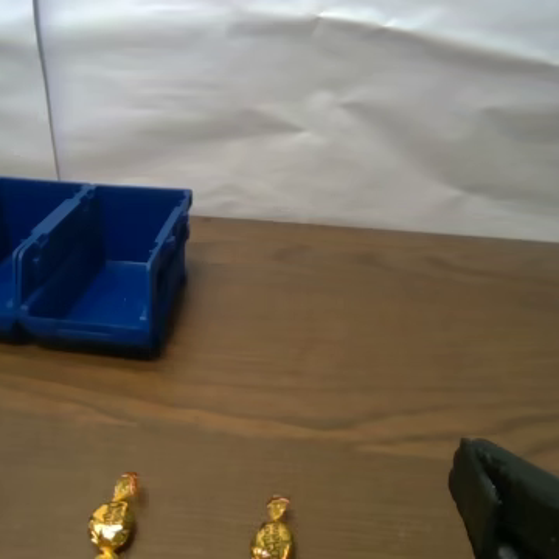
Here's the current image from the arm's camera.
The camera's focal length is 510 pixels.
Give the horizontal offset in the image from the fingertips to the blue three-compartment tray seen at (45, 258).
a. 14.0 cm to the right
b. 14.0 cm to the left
b
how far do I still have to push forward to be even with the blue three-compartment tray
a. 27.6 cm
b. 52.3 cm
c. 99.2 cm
a
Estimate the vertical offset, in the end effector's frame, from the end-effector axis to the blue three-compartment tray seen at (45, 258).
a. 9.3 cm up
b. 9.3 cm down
b
